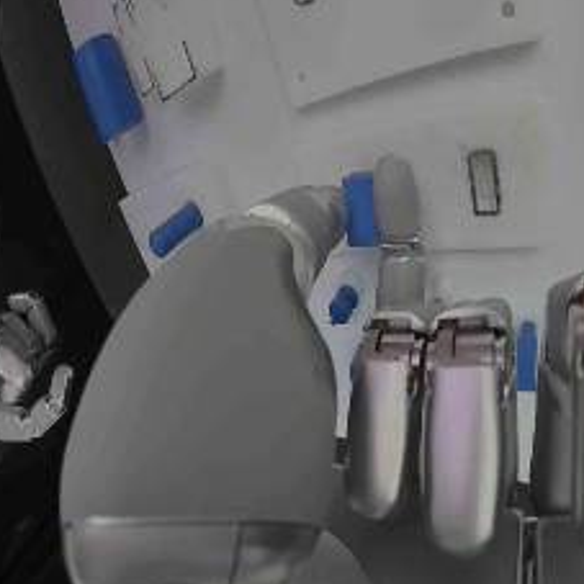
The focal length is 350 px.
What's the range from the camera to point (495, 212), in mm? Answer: about 126 mm
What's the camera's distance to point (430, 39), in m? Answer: about 0.11 m
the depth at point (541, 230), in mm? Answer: about 118 mm
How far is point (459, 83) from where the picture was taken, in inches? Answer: about 5 in
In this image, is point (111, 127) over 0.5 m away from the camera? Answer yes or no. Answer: no
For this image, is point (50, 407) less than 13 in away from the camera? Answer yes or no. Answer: yes
